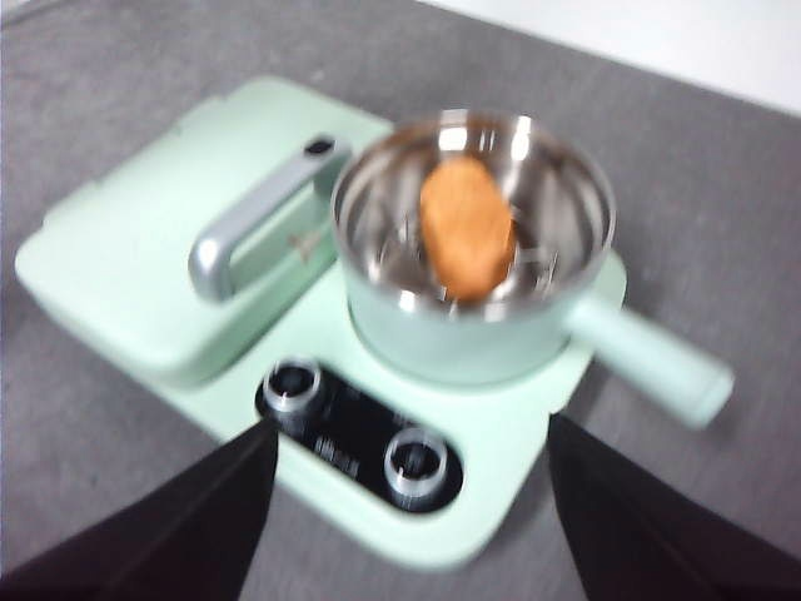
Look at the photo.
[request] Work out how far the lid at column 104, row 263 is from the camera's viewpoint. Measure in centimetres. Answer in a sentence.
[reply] Its depth is about 36.2 cm.
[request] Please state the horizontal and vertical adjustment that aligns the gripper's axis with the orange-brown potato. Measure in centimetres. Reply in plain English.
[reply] Needs 3.0 cm right and 0.2 cm up to point at the orange-brown potato.
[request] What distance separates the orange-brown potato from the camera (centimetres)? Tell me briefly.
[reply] Looks like 31.2 cm.
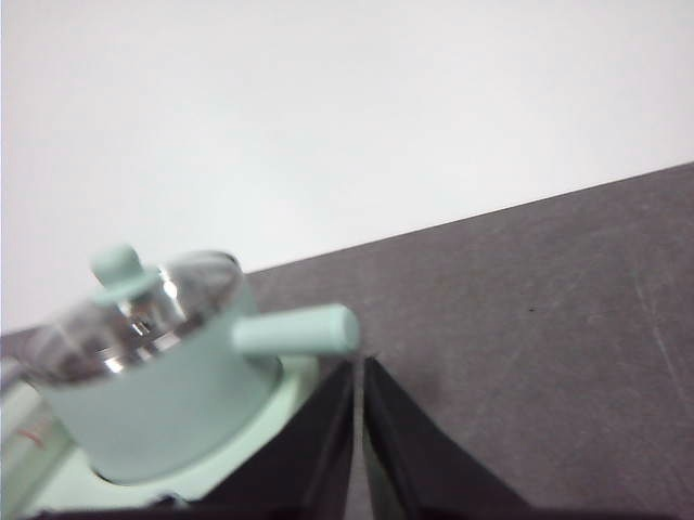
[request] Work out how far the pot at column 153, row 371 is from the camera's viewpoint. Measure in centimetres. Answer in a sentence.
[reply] Its depth is about 30.1 cm.
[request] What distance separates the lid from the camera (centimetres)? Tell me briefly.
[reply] Looks like 33.3 cm.
